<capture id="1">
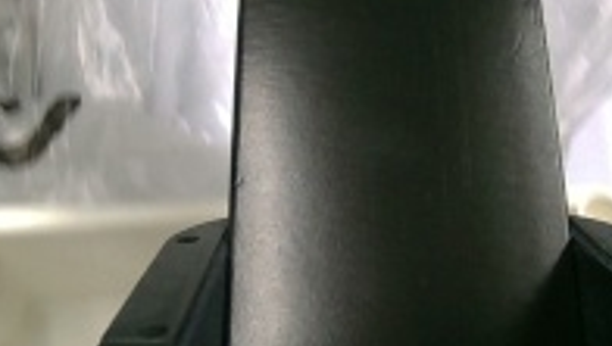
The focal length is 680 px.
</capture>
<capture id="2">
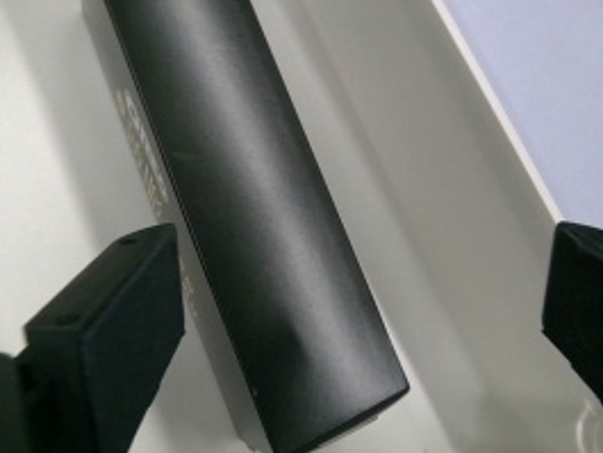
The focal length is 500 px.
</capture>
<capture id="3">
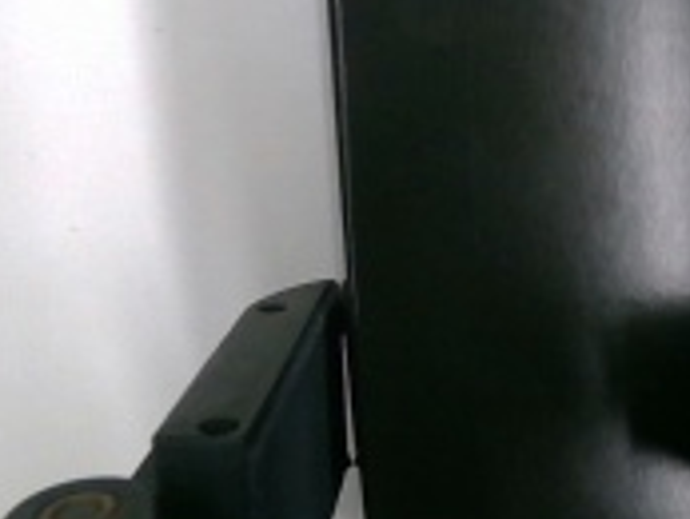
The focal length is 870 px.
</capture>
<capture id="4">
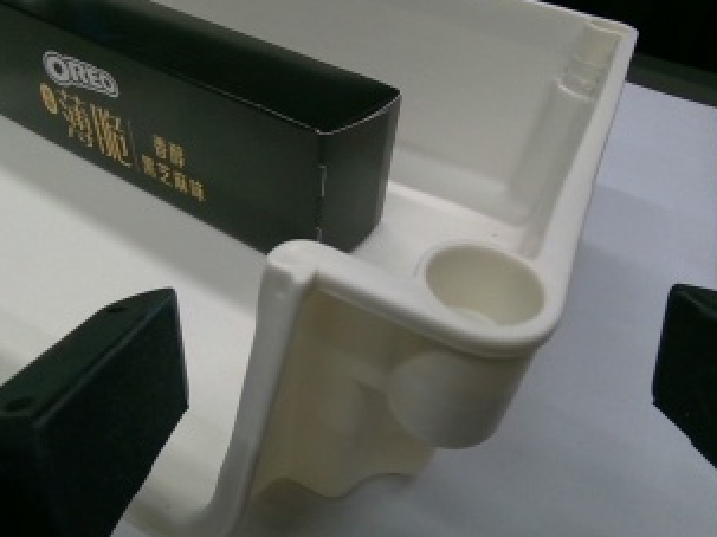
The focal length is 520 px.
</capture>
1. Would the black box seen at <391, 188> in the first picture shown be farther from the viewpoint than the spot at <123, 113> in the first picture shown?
no
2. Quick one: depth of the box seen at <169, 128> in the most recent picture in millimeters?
Looks like 178 millimetres.
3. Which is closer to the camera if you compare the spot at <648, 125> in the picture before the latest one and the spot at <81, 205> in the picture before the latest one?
I'd say the spot at <648, 125> in the picture before the latest one.
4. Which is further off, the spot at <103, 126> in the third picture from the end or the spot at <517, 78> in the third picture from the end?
The spot at <517, 78> in the third picture from the end is deeper.
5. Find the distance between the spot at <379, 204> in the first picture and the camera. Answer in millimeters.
The spot at <379, 204> in the first picture sits about 86 millimetres away.
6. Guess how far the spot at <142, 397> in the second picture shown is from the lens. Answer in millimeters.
Somewhere near 81 millimetres.
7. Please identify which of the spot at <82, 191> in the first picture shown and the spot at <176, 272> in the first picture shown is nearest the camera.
It's the spot at <176, 272> in the first picture shown.
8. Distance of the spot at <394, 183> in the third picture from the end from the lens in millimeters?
It's 225 millimetres away.
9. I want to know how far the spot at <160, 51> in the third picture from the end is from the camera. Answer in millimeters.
155 millimetres.
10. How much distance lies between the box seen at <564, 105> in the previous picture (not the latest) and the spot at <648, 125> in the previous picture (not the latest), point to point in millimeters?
~8 millimetres
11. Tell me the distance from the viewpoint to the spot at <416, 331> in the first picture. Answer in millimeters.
I'd say 78 millimetres.
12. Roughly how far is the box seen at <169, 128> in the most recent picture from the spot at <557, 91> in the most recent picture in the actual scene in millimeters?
The distance is about 151 millimetres.
